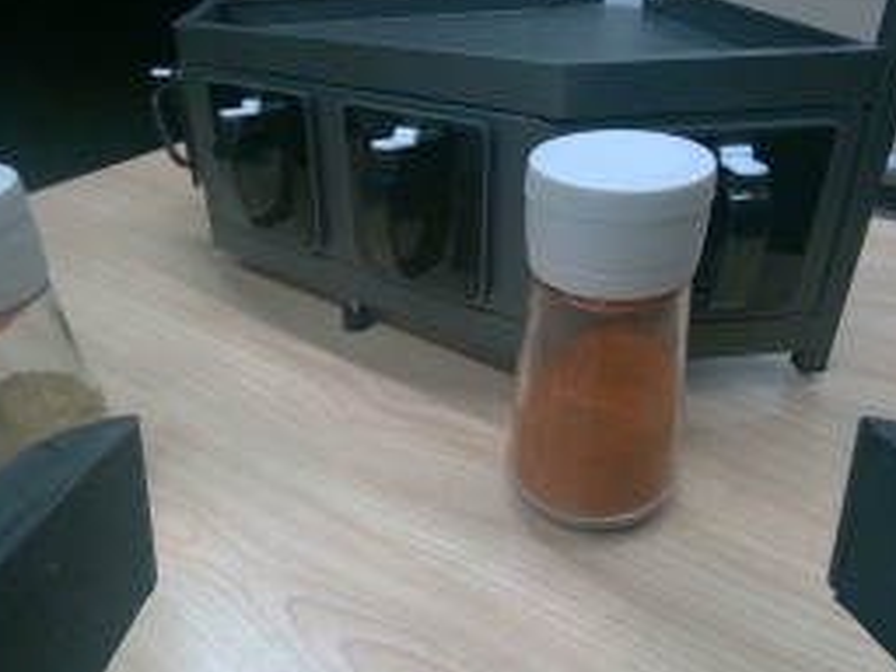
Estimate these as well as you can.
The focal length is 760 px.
the brown-powder jar at pixel column 617, row 180 range from camera (millimetres)	227
gripper opening for the brown-powder jar at pixel column 617, row 180 (millimetres)	52
the brown-powder jar at pixel column 617, row 180 length estimate (millimetres)	144
